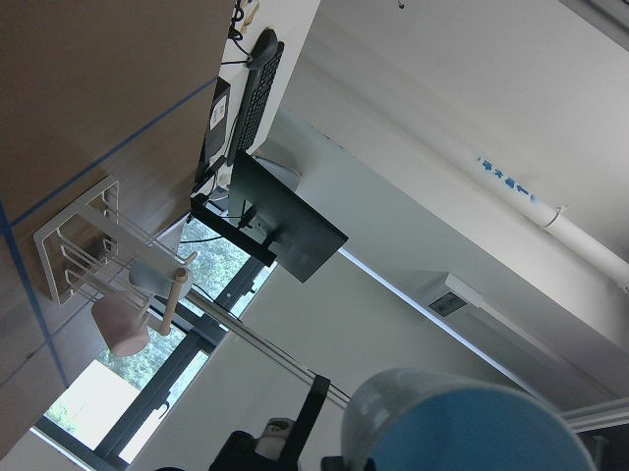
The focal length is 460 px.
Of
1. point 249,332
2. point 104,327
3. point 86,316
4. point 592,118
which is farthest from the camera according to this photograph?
point 592,118

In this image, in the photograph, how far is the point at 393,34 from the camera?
8.420 feet

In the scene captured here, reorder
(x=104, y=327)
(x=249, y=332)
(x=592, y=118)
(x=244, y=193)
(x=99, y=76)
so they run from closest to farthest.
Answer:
(x=99, y=76) → (x=104, y=327) → (x=244, y=193) → (x=249, y=332) → (x=592, y=118)

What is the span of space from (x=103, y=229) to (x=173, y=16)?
278 millimetres

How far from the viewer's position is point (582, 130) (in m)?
2.411

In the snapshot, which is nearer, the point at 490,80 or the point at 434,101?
the point at 490,80

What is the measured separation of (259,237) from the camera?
1325 millimetres

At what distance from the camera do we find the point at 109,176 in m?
0.637

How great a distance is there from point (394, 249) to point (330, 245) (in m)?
1.709

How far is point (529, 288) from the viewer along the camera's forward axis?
2.408 m

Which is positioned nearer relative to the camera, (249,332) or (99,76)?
(99,76)

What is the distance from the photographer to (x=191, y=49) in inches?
24.28

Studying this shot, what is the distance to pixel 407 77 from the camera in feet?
8.840

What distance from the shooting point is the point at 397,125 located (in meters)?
2.534

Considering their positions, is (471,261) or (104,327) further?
(471,261)

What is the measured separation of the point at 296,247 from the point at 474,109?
73.94 inches

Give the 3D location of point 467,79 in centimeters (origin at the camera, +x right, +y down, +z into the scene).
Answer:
(84.4, -87.9, 253.2)

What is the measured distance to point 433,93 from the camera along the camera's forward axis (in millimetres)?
2684

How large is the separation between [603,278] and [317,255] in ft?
6.973

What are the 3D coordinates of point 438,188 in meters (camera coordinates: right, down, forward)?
(0.666, -0.266, 2.458)

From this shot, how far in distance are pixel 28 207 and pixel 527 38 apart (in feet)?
7.889

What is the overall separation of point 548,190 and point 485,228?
2.008 feet

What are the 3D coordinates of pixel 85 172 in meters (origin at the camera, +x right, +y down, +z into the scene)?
(-0.290, -0.084, 0.578)
